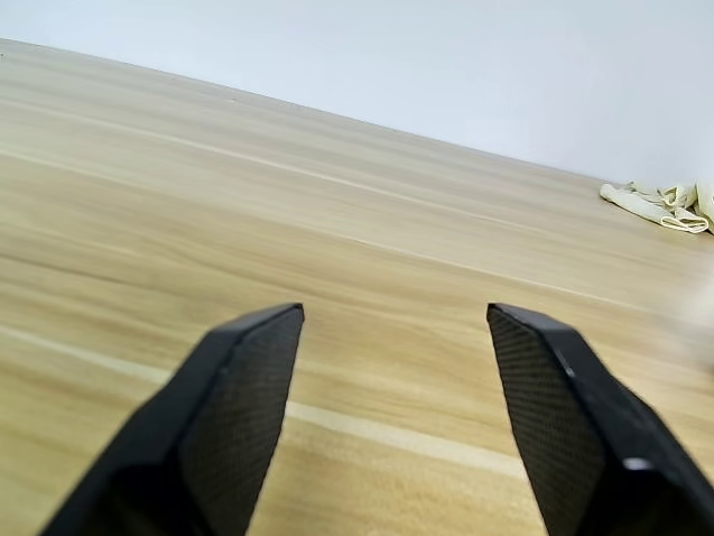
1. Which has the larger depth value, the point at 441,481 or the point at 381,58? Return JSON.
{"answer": "point at 381,58"}
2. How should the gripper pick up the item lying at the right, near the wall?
Pinch a raised fold gently and lift.
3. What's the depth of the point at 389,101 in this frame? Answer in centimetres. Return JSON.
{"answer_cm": 57.0}
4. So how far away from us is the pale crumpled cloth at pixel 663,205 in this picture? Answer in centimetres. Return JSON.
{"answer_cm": 50.2}
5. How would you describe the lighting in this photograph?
The scene is brightly lit, with the wall appearing pale and evenly illuminated.
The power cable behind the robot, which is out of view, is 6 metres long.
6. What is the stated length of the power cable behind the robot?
6 metres
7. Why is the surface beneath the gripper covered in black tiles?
The surface is not covered in black tiles; it has a light brown wood-grain appearance.
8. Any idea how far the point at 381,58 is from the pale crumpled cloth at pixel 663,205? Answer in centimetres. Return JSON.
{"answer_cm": 47.7}
